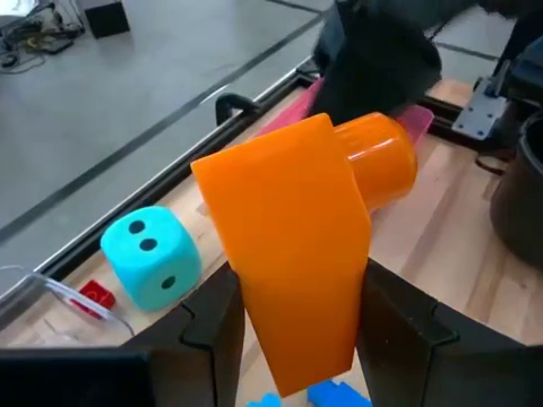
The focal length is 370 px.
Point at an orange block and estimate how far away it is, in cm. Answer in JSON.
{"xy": [295, 242], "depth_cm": 9.2}
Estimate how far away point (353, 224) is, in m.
0.09
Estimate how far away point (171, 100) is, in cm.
228.9
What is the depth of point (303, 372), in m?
0.10
